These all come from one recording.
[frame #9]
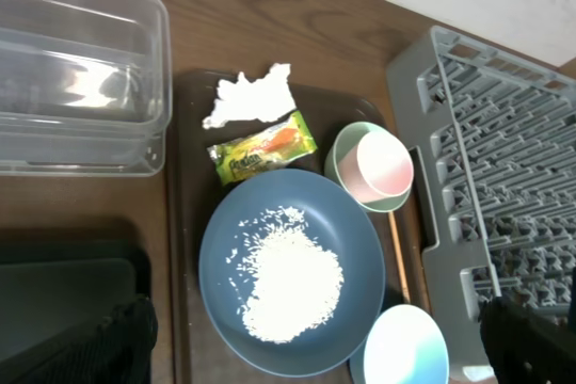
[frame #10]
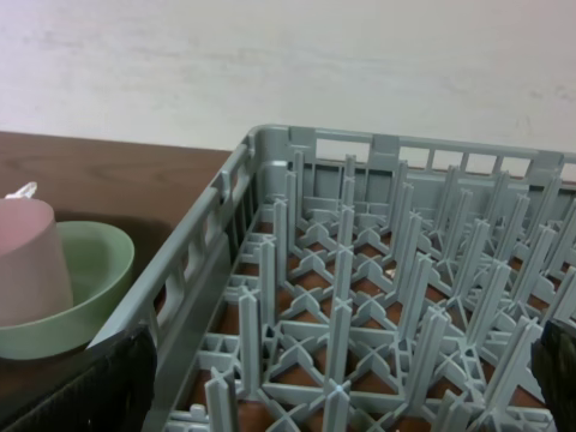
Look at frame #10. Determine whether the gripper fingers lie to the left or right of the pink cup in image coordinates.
right
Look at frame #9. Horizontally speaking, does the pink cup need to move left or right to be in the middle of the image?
left
